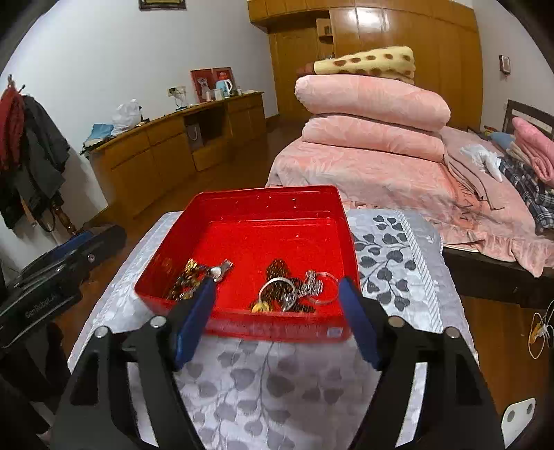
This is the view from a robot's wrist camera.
Between pixel [279, 291] and the grey cloth at [263, 384], how far is it?
The distance is about 11.3 cm.
The grey cloth at [263, 384] vs the sparkly silver charm at [311, 284]: is the first one farther from the camera? Write 1 for yes and 0 for no.
0
Is pixel [234, 87] farther from the camera than pixel [125, 158], or is it the other way around?
Looks like pixel [234, 87].
Pixel [333, 385] vs pixel [158, 199]: is the first one farther from the camera? Write 1 for yes and 0 for no.
0
Pixel [193, 264] or pixel [279, 291], which one's closer?
Pixel [279, 291] is closest.
Between pixel [409, 271] and the sparkly silver charm at [311, 284], what's the distance?
~14.4 cm
